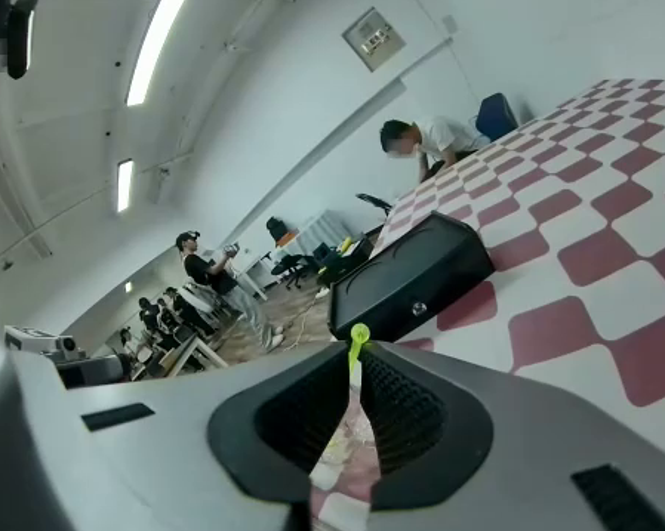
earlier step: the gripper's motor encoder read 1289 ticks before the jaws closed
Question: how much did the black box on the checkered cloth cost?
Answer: i can't tell what it cost from a photo.

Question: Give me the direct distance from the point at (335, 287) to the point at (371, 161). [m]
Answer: about 2.47 m

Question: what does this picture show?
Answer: it's a tilted view from a gripper holding a small yellow-green item by a checkered table, with people in a bright white room behind.

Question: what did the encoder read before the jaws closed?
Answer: it read 1289 ticks.

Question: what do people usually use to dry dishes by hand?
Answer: a dish towel

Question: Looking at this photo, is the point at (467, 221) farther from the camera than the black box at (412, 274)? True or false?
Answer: true

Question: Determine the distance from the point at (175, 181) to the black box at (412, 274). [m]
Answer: about 5.24 m

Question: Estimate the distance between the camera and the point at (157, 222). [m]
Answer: about 4.15 m

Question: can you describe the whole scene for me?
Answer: a gripper is over a table with a red and white checkered cloth, holding something yellow-green near a black box. behind it is a white room with long ceiling lights, where one person leans by the table and another in a black cap stands holding something. more people, desks and chairs are further back.

